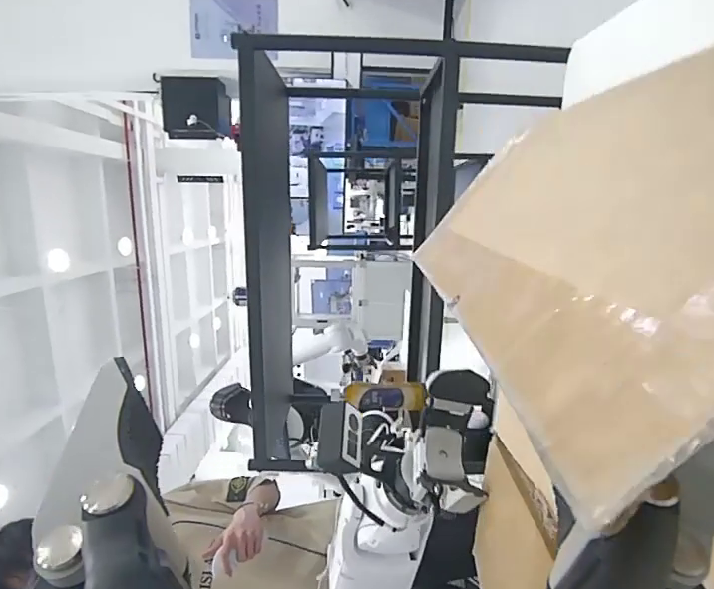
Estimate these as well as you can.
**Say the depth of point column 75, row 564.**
7.7 centimetres

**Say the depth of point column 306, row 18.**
367.5 centimetres

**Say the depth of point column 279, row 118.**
102.4 centimetres

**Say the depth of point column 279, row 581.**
91.8 centimetres

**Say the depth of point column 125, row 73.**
371.3 centimetres

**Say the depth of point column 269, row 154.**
93.6 centimetres

